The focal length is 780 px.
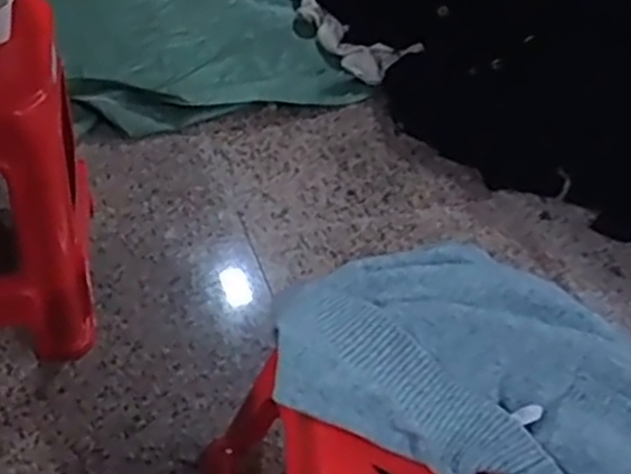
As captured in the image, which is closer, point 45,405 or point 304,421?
point 304,421

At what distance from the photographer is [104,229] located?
150.6cm

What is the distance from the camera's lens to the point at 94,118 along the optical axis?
1646 millimetres

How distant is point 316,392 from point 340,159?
3.434 ft

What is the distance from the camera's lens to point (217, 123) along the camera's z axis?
1774 millimetres

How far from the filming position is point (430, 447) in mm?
776

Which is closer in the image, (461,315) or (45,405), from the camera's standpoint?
(461,315)

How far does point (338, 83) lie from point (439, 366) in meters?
1.231

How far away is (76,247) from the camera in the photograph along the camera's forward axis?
1.241 m

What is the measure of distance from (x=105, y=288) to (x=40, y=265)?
26.7 centimetres

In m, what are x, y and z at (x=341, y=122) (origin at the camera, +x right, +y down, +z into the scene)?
(0.055, -0.266, 1.859)

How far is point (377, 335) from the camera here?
2.664 ft

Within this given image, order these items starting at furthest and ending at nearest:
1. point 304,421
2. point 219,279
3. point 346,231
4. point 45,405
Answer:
1. point 346,231
2. point 219,279
3. point 45,405
4. point 304,421

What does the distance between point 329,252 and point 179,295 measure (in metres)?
0.331

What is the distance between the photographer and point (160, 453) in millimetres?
1247

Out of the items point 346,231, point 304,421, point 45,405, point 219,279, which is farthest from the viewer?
point 346,231

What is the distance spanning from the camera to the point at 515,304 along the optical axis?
0.841 m

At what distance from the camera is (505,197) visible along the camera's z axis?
181.2 cm

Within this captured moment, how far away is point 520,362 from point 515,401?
0.127 feet

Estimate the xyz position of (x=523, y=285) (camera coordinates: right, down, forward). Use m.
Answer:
(0.211, 0.050, 0.865)

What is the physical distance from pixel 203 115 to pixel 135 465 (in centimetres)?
83.5

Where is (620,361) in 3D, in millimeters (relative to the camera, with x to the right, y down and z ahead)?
(290, 120, 824)
